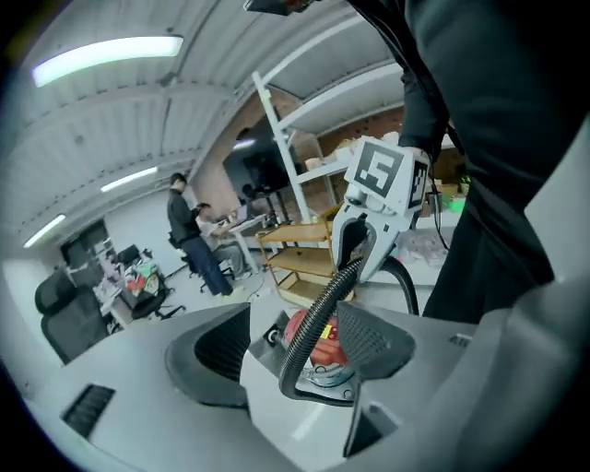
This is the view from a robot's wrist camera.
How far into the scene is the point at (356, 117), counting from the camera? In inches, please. Approximately 39.2 inches.
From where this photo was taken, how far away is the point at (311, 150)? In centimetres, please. I'd estimate 146.5 centimetres.
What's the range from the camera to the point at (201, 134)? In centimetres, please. 234.6 centimetres, roughly.
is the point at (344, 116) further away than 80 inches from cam No.
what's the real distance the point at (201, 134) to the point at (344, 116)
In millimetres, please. roughly 3129 millimetres
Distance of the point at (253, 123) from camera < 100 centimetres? No.
